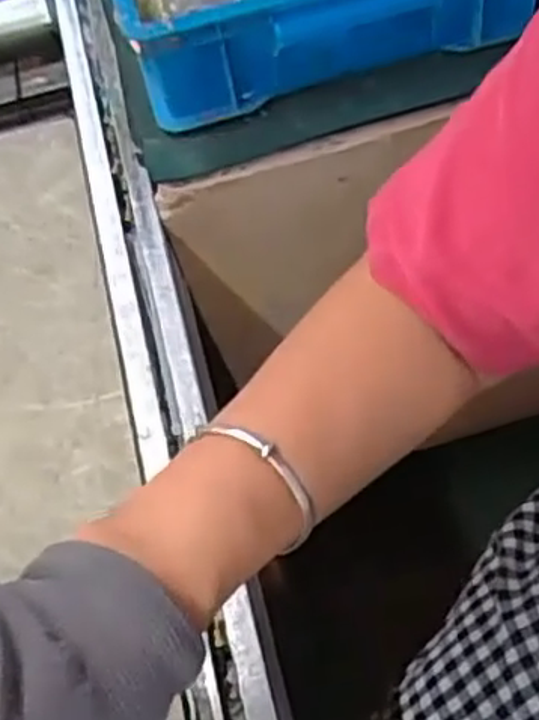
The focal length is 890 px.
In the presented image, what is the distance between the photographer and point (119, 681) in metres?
0.269

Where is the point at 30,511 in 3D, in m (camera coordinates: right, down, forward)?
(-0.128, 0.081, 0.495)

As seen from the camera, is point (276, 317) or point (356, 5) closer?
point (356, 5)

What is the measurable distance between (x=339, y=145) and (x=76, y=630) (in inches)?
15.00

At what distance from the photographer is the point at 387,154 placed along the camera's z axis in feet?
1.919

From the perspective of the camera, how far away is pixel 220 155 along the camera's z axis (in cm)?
56.9

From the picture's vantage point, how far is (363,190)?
60.9 centimetres

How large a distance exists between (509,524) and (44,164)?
0.409 meters

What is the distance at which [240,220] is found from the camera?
23.97 inches

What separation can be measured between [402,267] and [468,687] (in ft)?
1.067

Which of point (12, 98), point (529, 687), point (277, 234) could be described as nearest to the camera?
point (529, 687)

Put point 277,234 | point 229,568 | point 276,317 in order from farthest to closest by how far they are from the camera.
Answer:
point 276,317 → point 277,234 → point 229,568

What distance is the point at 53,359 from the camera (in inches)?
21.38

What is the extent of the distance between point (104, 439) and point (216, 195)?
0.574 feet

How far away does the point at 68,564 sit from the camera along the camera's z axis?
0.974 ft

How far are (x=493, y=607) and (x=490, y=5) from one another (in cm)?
40.3

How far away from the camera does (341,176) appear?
23.31 inches

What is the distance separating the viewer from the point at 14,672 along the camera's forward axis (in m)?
0.248

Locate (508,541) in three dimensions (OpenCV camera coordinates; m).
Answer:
(0.167, 0.127, 0.612)

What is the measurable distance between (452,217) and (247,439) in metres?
0.122

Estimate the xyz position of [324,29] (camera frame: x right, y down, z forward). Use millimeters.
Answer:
(34, -202, 540)

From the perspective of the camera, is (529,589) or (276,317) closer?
(529,589)
